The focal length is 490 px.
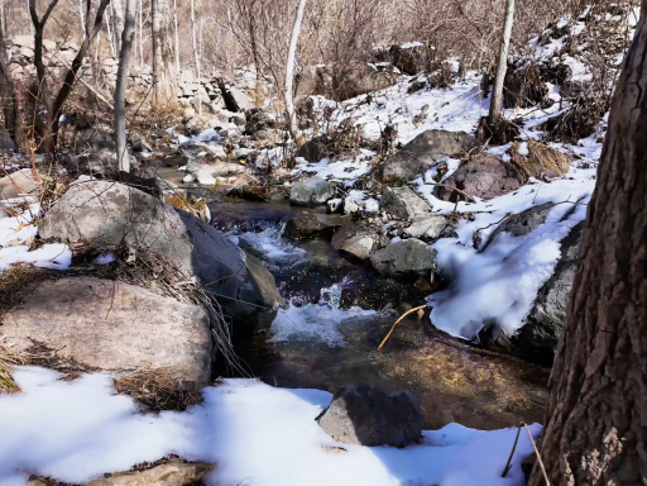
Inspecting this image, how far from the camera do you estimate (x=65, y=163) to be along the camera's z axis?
26.1ft

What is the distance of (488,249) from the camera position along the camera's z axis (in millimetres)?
4960

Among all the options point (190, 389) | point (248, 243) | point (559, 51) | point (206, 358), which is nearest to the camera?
point (190, 389)

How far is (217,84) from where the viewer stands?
18.4 meters

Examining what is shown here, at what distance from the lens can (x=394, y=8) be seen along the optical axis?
51.0 ft

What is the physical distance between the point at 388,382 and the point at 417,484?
1.94 metres

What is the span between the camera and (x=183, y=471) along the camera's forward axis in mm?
1796

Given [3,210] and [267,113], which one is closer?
[3,210]

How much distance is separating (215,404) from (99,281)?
1275 mm

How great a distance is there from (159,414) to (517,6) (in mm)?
11465

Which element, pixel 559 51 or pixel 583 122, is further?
pixel 559 51

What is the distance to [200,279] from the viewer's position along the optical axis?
366 cm

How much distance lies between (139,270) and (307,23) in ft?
41.4

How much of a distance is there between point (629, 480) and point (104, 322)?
2578mm

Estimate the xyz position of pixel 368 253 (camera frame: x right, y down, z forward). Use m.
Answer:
(0.53, 0.13, 5.72)

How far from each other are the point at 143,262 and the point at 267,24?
11044 millimetres

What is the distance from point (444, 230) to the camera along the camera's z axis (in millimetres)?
5711

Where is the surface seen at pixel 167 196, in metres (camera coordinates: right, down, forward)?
(-1.87, -0.55, 5.89)

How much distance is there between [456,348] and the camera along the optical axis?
166 inches

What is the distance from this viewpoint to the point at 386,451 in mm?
2041

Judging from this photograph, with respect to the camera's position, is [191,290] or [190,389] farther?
[191,290]

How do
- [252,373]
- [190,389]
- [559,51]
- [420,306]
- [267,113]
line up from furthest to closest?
[267,113] > [559,51] > [420,306] > [252,373] > [190,389]

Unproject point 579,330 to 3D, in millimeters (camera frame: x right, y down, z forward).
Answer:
(720, 247, 1345)
